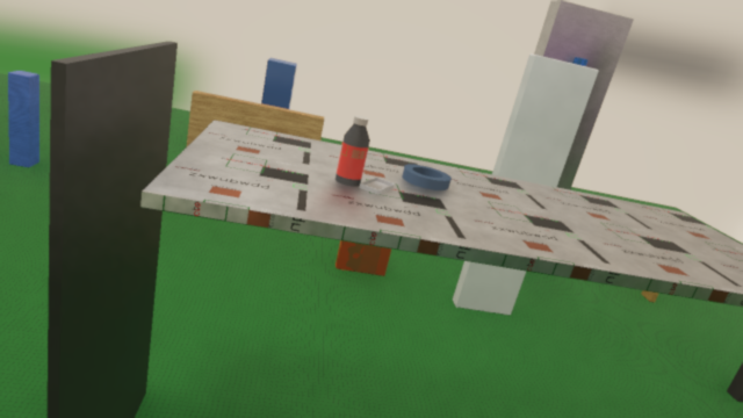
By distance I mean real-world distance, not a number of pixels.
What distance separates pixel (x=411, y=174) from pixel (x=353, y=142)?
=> 20.3 centimeters.
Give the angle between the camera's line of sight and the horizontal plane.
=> 19 degrees.
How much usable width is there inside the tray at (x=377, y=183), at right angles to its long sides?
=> 4.3 centimeters.
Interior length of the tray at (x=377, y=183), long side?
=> 7.8 centimeters.
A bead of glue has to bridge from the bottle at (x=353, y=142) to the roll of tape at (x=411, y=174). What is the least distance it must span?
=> 14.1 centimeters.
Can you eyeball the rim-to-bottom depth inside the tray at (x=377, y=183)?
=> 0.8 centimeters.
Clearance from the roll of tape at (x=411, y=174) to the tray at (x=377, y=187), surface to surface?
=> 7.7 centimeters.
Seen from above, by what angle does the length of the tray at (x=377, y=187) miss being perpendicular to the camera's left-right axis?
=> 22 degrees.
